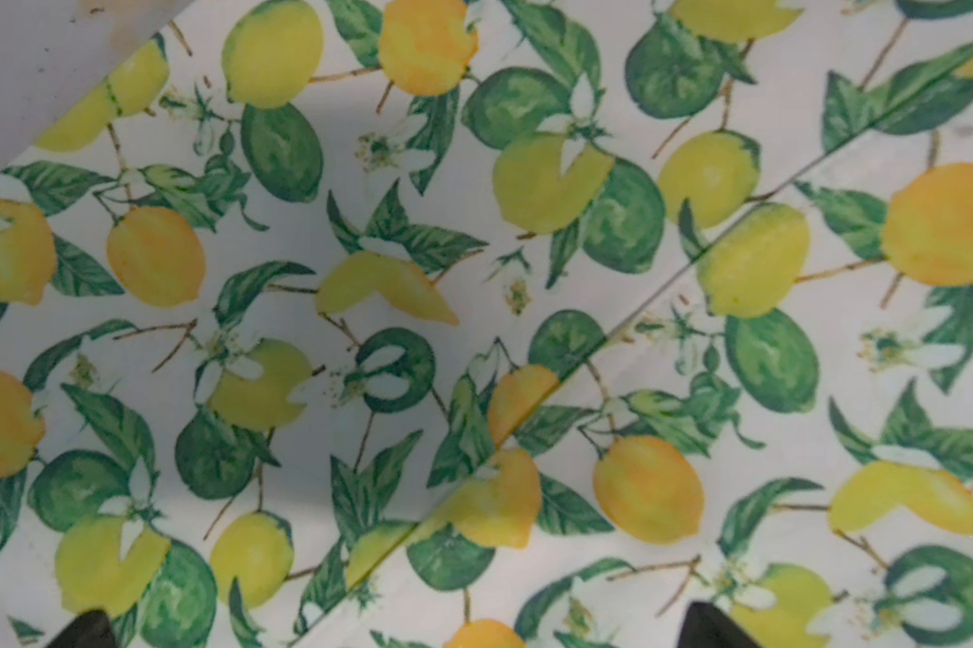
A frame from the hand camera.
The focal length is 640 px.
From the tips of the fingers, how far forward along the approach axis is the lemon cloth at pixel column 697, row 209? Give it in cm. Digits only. 7.0
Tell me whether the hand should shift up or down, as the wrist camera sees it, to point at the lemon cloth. up
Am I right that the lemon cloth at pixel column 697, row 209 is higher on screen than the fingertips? yes
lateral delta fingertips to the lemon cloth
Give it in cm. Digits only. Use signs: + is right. 6.8
